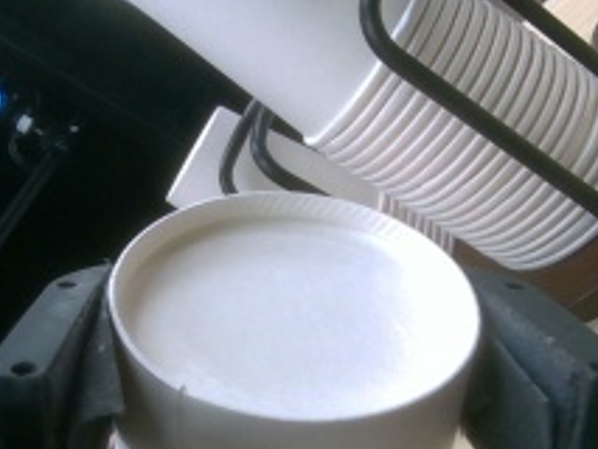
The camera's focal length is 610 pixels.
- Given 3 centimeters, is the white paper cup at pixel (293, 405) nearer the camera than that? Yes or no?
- No.
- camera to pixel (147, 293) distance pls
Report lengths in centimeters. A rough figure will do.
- 9 centimeters.
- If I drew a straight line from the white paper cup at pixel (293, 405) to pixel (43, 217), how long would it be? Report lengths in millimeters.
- 1450 millimeters.
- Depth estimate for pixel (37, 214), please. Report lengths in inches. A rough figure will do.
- 55 inches.
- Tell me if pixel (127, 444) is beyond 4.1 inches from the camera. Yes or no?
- No.
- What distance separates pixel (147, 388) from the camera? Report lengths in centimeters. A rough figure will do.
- 7 centimeters.
